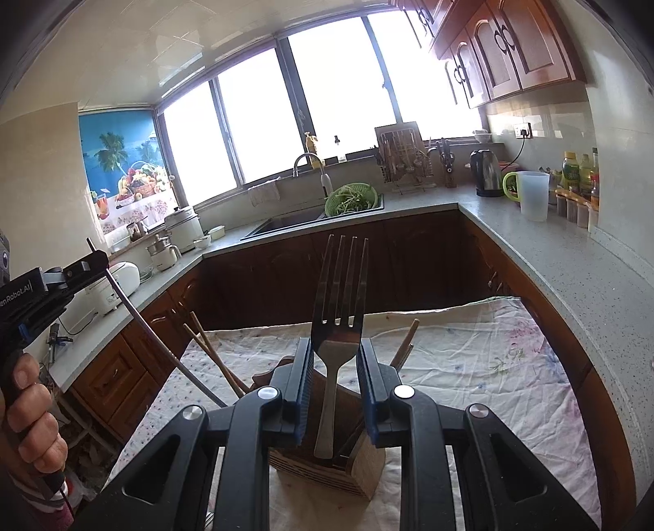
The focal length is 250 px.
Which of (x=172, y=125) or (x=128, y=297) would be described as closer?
(x=128, y=297)

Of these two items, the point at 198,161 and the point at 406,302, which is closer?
the point at 406,302

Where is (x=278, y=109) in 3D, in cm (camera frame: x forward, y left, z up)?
(157.3, 41.6, 131.1)

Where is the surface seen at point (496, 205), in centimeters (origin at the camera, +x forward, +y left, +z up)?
(84.0, -67.0, 30.7)

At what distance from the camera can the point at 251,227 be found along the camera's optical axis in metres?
1.60

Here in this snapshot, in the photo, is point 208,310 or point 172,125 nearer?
point 208,310

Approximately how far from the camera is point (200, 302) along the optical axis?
132.4 cm

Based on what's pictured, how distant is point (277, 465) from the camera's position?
0.806ft

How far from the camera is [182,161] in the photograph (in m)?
1.86

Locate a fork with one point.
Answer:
[338, 311]

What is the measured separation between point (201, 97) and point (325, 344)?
244.7 centimetres

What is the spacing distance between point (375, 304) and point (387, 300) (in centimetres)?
6.7

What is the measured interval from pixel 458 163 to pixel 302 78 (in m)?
1.28

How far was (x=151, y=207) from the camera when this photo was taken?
1.66 meters

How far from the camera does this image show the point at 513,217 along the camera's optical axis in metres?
0.69

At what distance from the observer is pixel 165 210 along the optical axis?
1.82 meters

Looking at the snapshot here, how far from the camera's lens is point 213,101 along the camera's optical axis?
1.55 m

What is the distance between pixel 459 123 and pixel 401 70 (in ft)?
1.85
